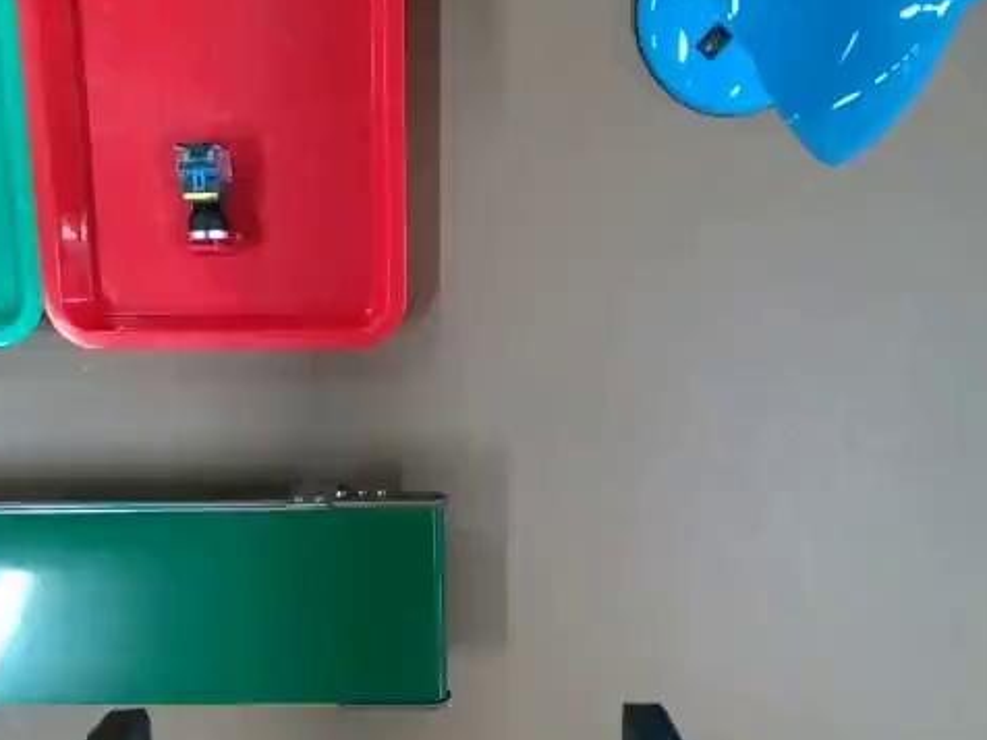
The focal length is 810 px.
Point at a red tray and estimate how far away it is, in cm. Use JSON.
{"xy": [254, 40], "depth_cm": 56.9}
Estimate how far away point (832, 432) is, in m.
0.622
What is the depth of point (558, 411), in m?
0.620
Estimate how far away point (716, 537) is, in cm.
63.8
